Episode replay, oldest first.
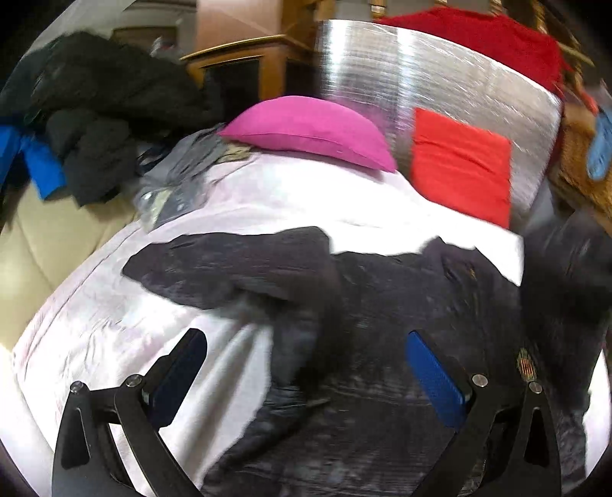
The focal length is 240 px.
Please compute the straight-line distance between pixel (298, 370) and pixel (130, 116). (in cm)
53.0
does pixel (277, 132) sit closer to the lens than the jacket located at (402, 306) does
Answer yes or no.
No.
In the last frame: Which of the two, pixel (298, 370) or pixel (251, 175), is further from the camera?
pixel (251, 175)
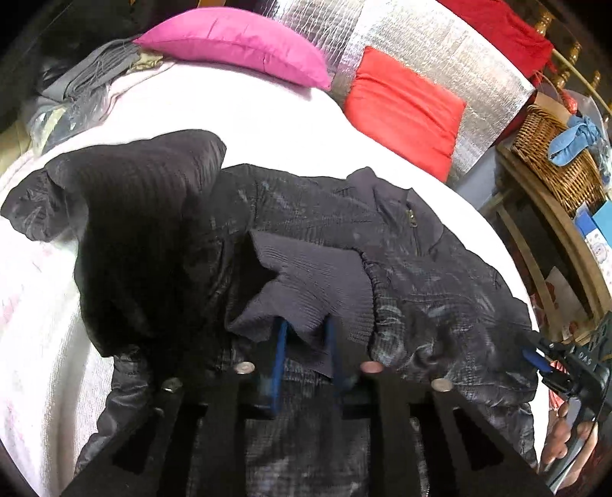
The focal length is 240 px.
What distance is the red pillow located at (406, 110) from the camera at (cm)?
52.7
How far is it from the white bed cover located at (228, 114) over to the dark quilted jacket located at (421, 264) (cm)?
35.9
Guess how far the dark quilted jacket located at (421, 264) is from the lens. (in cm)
21.3
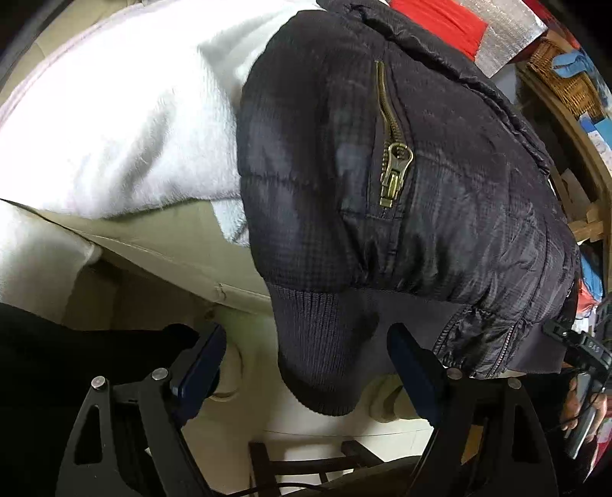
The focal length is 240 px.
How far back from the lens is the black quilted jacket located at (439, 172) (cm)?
8.9
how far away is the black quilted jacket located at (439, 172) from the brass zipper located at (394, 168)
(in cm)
2.5
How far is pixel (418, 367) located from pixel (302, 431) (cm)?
56.9
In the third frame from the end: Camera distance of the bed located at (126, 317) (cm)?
24.4
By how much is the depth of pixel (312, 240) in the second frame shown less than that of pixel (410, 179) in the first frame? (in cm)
43.5
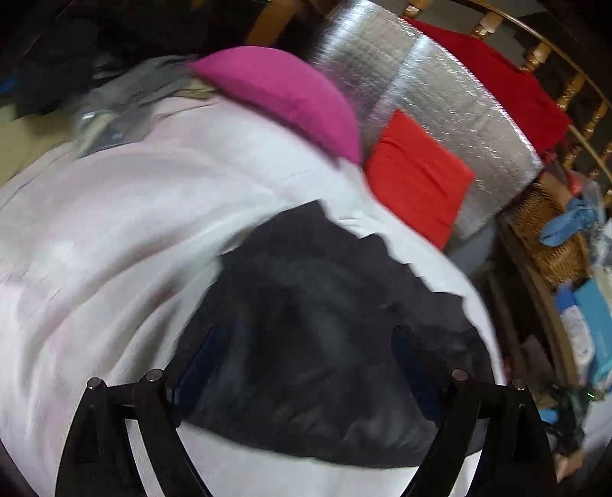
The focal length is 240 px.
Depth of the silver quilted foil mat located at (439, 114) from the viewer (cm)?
62.1
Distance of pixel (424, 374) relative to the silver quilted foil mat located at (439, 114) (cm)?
91.5
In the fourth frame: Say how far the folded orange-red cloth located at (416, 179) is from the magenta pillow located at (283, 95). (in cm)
50.8
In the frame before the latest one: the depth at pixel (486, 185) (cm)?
9.3
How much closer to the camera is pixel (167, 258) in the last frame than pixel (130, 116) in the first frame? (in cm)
9.9
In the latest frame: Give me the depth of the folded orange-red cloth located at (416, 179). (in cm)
65.8
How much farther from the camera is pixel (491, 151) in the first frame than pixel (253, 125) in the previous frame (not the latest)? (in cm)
45.6
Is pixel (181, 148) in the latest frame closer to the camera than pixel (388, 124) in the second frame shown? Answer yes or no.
Yes.
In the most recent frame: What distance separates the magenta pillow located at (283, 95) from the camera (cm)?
34.4
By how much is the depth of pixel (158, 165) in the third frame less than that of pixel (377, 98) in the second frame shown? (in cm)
43.0
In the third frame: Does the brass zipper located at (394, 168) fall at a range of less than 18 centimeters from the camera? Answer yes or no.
Yes.
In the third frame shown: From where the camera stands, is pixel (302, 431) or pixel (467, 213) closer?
pixel (467, 213)
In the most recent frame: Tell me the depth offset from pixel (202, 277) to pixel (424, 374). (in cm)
-14.1
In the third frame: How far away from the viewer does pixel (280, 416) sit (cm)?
48.0
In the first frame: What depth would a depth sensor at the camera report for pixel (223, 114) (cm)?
53.5
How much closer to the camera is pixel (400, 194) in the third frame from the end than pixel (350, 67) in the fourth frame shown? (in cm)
28.7
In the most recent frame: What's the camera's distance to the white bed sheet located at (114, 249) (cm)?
17.8
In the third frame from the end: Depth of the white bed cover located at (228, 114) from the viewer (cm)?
31.6
